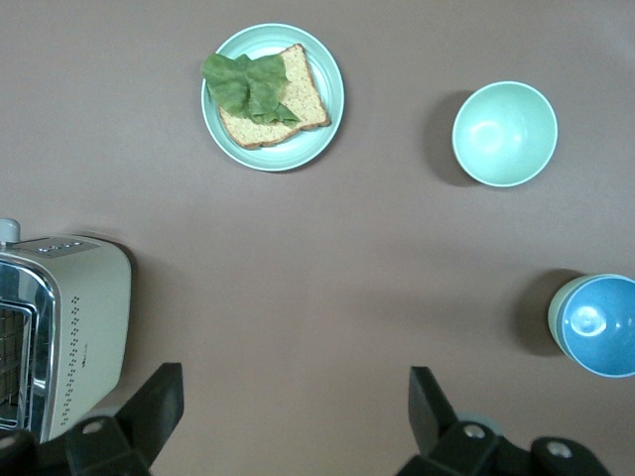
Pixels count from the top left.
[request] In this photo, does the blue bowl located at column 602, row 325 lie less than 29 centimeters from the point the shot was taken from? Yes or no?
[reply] No.
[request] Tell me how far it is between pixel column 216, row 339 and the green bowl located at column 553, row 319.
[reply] 0.50 meters.
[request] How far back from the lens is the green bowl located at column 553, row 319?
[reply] 0.54 meters.
